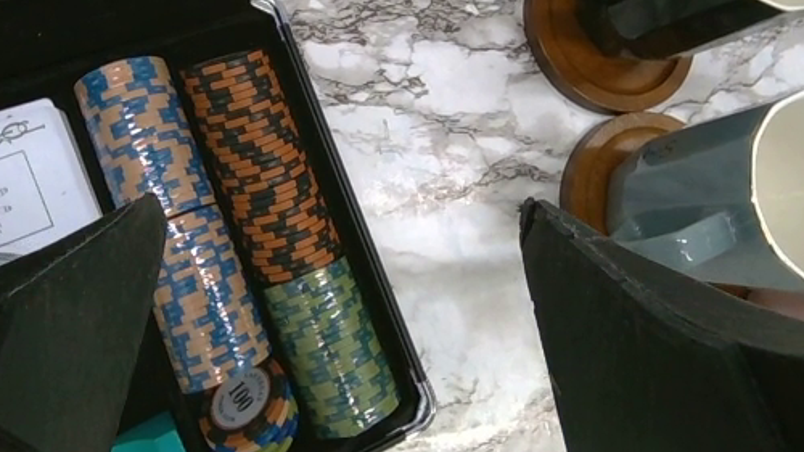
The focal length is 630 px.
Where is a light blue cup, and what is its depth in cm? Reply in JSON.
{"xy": [787, 193], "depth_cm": 27.5}
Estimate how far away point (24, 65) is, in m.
0.253
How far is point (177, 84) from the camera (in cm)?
27.6
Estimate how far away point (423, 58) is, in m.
0.342
